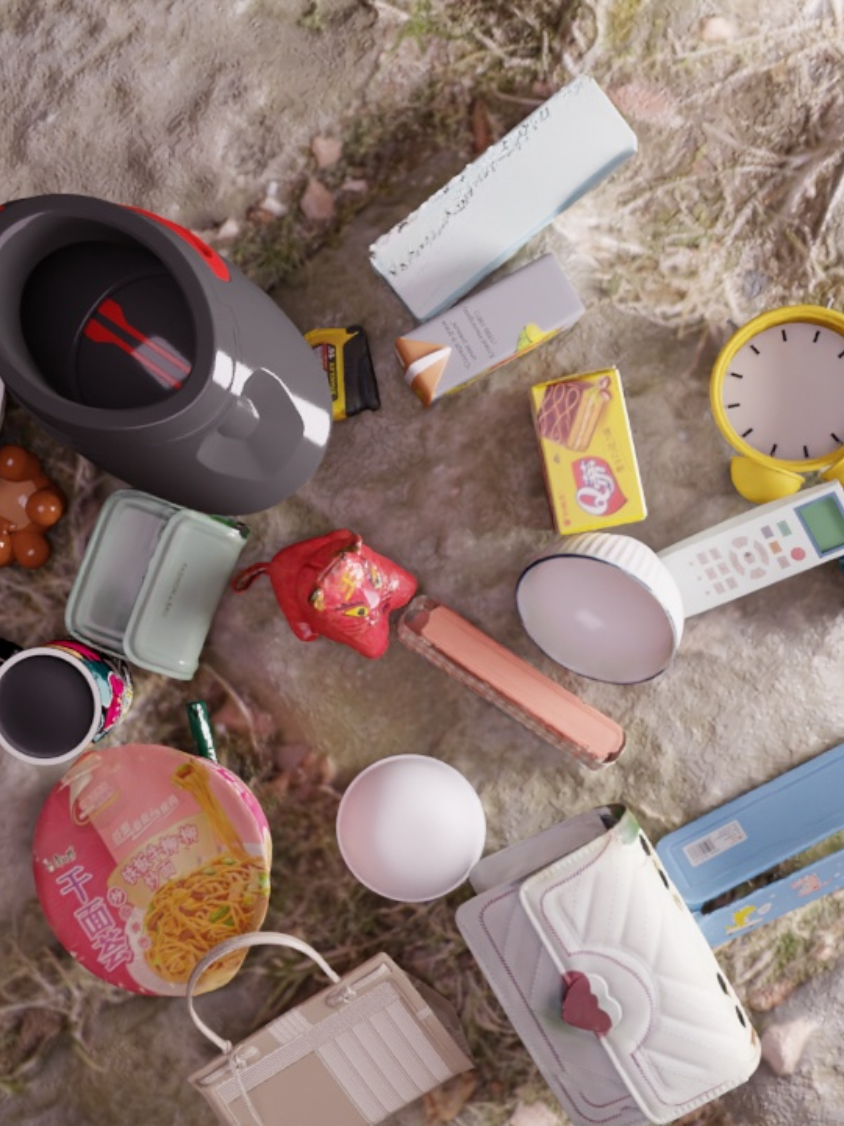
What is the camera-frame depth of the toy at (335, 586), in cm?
101.5
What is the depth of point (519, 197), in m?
0.986
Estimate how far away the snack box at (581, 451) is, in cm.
99.8
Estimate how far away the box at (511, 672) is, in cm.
104.1
